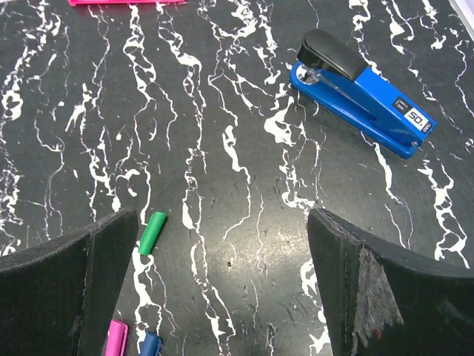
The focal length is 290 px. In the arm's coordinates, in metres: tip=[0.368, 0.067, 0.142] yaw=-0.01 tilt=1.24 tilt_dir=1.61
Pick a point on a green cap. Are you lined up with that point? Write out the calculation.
Green cap: at (157, 219)
Going straight down, the gripper lands at: (243, 247)
Error right in the picture ≈ -0.079 m
Error up in the picture ≈ 0.026 m
Picture right, in the arm's axes = (cos(yaw), sin(yaw)) = (cos(-0.01), sin(-0.01)) = (1.000, -0.010)
Picture up, in the arm's axes = (-sin(yaw), cos(yaw)) = (0.010, 1.000)
Move = error right × picture right + error up × picture up = -0.079 × (1.000, -0.010) + 0.026 × (0.010, 1.000) = (-0.079, 0.027) m
Goal = tip + move = (0.368, 0.067) + (-0.079, 0.027) = (0.289, 0.094) m
Length of the move = √((-0.079)² + 0.027²) = 0.083 m
Lined up (within 0.02 m)? 0.083 ≥ 0.02, so no
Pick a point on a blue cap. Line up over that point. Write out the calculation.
Blue cap: at (152, 344)
Going straight down, the gripper lands at: (243, 247)
Error right in the picture ≈ -0.076 m
Error up in the picture ≈ -0.079 m
Picture right, in the arm's axes = (cos(yaw), sin(yaw)) = (cos(-0.01), sin(-0.01)) = (1.000, -0.010)
Picture up, in the arm's axes = (-sin(yaw), cos(yaw)) = (0.010, 1.000)
Move = error right × picture right + error up × picture up = -0.076 × (1.000, -0.010) + (-0.079) × (0.010, 1.000) = (-0.077, -0.078) m
Goal = tip + move = (0.368, 0.067) + (-0.077, -0.078) = (0.291, -0.011) m
Length of the move = √((-0.077)² + (-0.078)²) = 0.110 m
Lined up before the move (within 0.02 m)? 0.110 ≥ 0.02, so no
